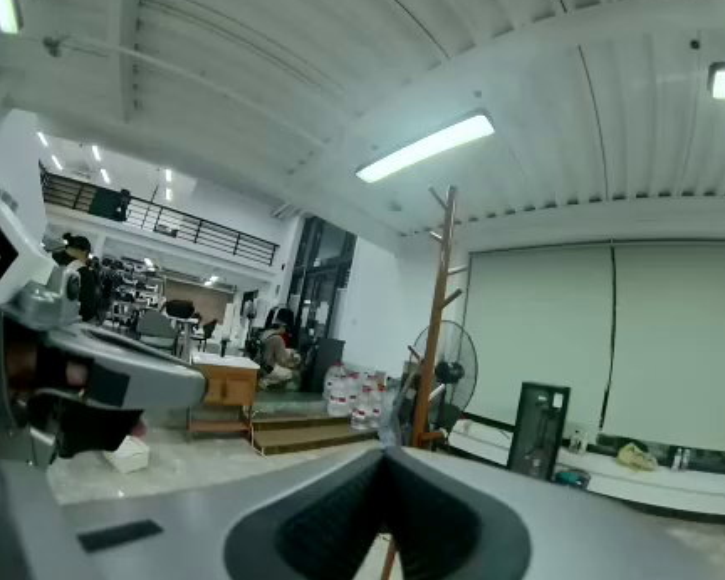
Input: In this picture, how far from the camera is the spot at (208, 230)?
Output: 694.6 centimetres.
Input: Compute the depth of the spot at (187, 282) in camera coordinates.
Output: 741.7 centimetres.
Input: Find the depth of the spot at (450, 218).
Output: 77.4 centimetres.
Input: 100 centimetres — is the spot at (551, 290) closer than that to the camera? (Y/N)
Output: N.
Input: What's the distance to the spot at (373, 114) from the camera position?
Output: 183.9 centimetres.
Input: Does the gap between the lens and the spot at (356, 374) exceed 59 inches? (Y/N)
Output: Y.
